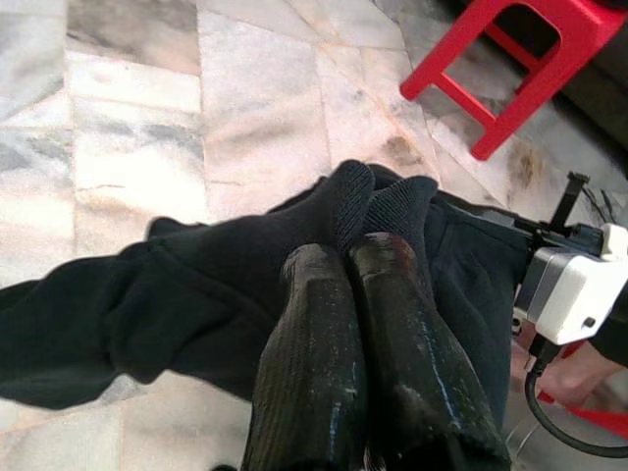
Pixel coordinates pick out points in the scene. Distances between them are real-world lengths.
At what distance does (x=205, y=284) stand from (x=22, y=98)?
932 millimetres

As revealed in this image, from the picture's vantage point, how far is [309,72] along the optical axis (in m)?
1.043

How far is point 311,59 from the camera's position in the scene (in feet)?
3.470

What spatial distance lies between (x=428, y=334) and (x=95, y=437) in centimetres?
80.5

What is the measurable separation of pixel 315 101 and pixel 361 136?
150mm

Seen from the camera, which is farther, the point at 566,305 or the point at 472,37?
the point at 472,37

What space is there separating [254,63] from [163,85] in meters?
0.234

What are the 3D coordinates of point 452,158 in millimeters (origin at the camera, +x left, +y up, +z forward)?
(-382, 213, 1117)

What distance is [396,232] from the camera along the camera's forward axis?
4.78 inches

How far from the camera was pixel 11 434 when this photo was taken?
64.5 cm

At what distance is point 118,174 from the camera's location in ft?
2.714

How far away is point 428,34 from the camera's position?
1.224 m

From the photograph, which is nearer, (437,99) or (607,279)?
(607,279)

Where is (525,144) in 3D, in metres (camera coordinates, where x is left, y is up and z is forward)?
(-0.653, 0.280, 1.238)

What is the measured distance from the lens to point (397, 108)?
3.621 ft

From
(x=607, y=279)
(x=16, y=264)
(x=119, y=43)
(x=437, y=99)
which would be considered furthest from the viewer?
(x=437, y=99)

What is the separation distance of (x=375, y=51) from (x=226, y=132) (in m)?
0.523

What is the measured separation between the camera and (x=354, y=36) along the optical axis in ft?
3.697

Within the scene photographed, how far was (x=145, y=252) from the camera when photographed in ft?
0.587

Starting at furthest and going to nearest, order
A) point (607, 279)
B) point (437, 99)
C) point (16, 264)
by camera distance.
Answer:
point (437, 99) > point (16, 264) > point (607, 279)

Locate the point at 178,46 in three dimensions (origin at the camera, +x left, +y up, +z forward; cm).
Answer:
(33.8, 45.4, 95.3)

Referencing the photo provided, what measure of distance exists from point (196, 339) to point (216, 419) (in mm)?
675

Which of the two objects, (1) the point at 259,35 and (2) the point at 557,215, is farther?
(1) the point at 259,35
